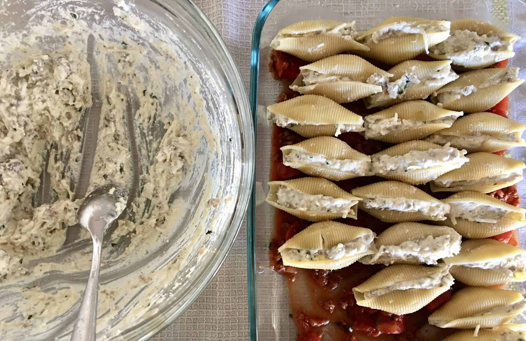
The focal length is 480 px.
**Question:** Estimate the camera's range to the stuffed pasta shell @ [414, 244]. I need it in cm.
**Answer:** 30.6 cm

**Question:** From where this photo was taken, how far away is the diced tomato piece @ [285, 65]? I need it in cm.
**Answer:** 32.5 cm

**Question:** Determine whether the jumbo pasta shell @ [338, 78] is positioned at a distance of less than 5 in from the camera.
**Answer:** no

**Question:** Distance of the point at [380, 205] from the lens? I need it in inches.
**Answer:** 12.2 in

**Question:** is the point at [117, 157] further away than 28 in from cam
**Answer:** no

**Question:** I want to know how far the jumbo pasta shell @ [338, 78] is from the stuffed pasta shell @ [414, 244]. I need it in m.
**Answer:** 0.119 m

